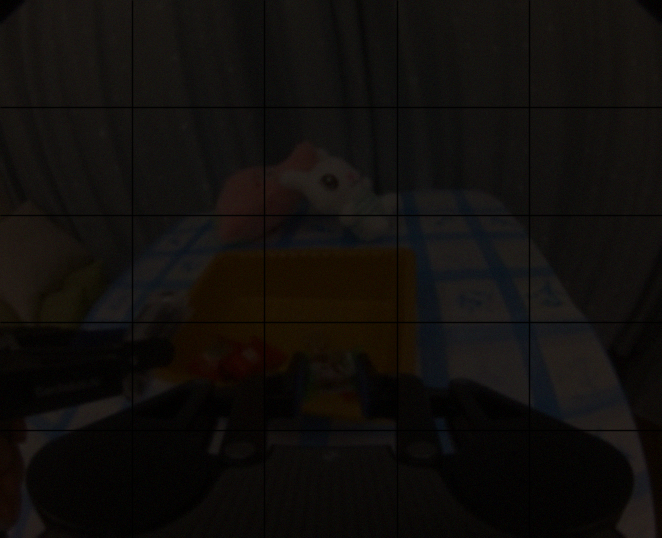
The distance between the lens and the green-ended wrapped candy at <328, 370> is 13.2cm.
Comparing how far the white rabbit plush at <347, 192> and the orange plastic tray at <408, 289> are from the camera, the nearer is the orange plastic tray.
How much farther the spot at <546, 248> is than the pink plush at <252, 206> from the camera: 22.3cm.
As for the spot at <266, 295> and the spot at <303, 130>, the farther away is the spot at <303, 130>.
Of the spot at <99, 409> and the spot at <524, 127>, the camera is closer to the spot at <99, 409>.
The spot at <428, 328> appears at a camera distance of 34.7cm.
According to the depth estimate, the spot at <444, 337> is 33.2cm from the camera.
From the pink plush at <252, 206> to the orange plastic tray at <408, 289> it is 32.3cm.
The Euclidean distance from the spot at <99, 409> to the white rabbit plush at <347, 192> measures 48.6cm.
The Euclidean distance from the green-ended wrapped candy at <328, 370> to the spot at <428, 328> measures 24.4cm.
